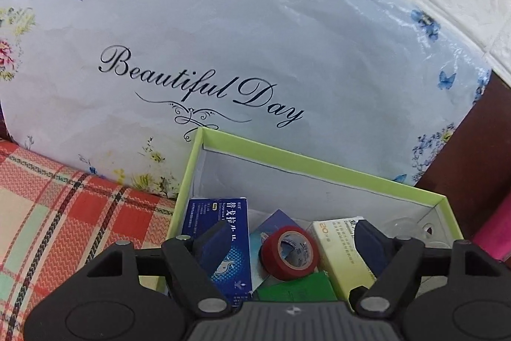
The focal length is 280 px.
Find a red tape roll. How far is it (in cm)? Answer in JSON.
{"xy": [301, 260], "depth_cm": 23.2}
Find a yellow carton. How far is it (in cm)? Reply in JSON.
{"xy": [347, 270], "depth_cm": 22.8}
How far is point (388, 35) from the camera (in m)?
0.18
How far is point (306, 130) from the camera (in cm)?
23.0
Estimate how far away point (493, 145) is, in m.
0.26
